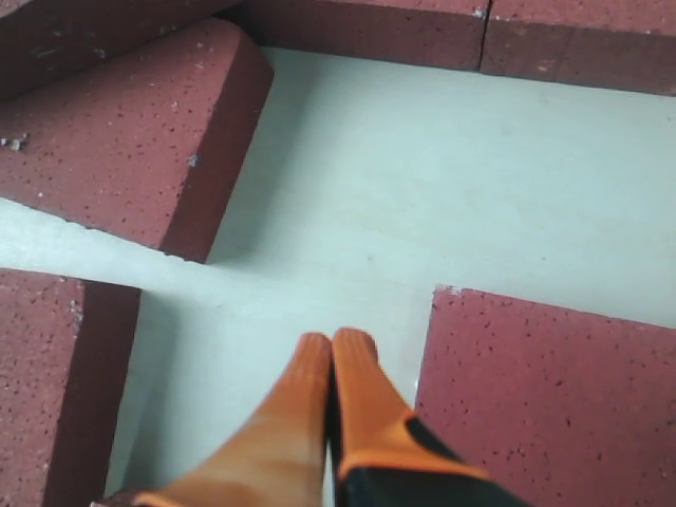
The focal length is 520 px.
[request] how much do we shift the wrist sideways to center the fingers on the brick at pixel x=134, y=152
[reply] Maybe 9.6 centimeters left.
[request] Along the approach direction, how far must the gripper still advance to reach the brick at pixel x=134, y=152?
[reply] About 15.3 centimeters along the axis.
